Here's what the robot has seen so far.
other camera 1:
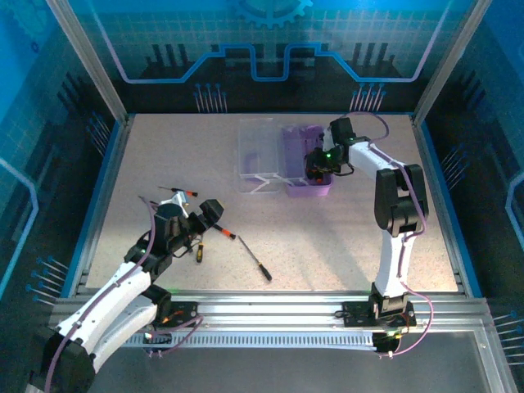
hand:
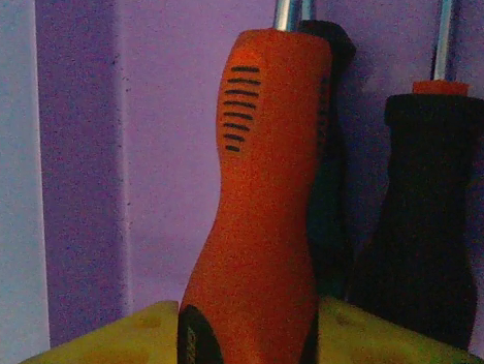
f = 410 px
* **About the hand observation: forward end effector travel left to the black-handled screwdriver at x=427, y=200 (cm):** 1.5
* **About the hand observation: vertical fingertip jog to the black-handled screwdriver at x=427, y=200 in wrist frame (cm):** 2.4 up
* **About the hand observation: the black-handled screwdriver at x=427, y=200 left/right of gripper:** right
